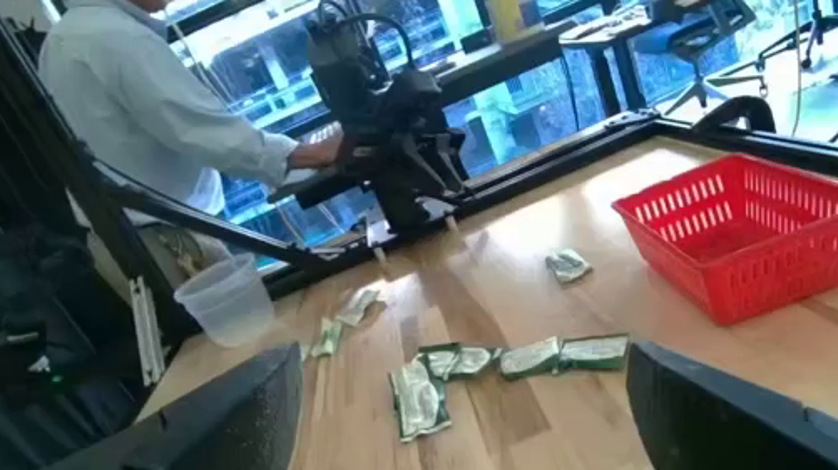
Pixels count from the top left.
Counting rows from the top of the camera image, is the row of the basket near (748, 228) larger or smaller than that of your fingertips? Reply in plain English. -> The row number is smaller for the basket near (748, 228).
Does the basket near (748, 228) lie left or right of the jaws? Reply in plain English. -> In the photo, the basket near (748, 228) is found to the right of the gripper.
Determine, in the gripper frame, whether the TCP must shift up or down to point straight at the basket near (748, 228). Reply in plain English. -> To aim directly at the basket near (748, 228), the end effector must shift, in its own frame, down.
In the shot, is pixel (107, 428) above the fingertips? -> No.
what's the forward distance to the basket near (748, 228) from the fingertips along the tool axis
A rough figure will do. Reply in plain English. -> Projected onto the approach axis, the distance from the fingertips to the basket near (748, 228) comes to 0.33 meters.
